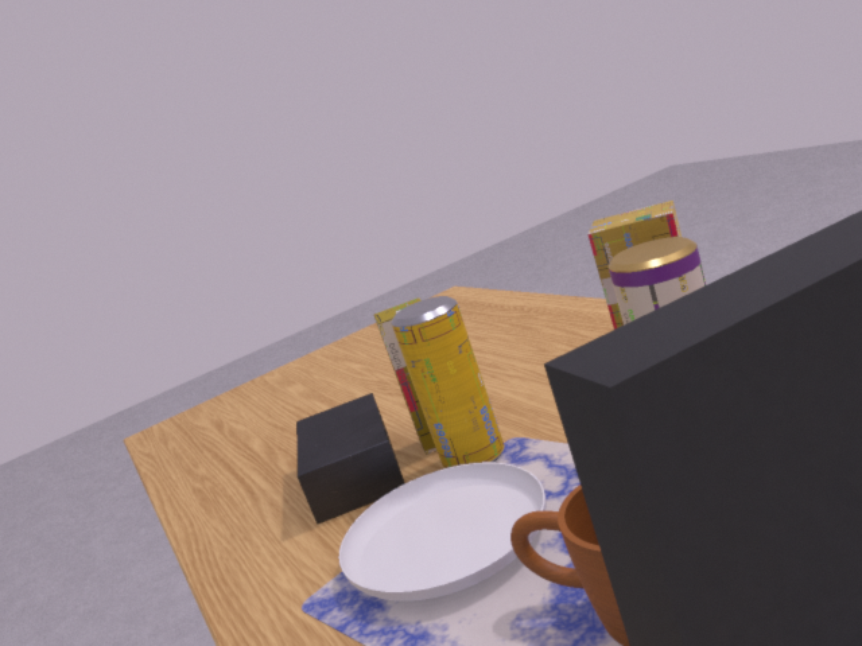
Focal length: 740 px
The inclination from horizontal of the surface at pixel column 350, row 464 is 89°.
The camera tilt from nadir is 75°.
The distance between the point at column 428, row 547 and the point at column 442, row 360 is 13.6 centimetres.
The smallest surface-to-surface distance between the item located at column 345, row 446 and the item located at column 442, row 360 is 3.3 centimetres.
